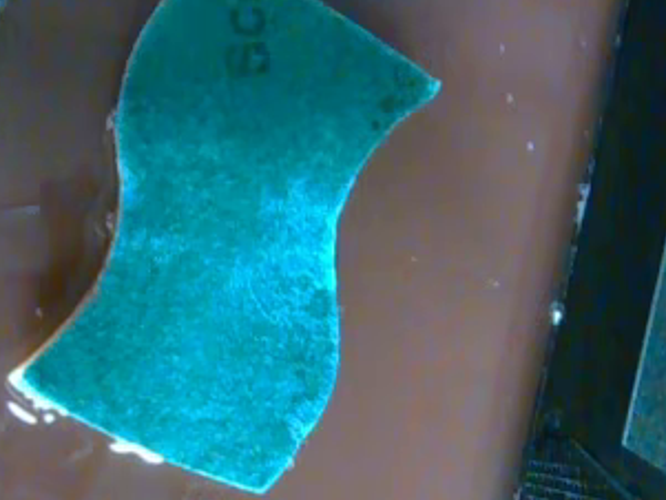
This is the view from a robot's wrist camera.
Q: Check whether the distance from the camera to the spot at pixel (273, 321) is below 100 mm.
A: no
Q: How far is the spot at pixel (297, 74) from me, looking through this camera, in millimetres?
A: Depth: 170 mm.
Q: Find the distance between the spot at pixel (229, 375) and the camera. (Unit: millimetres)
A: The spot at pixel (229, 375) sits about 173 mm away.
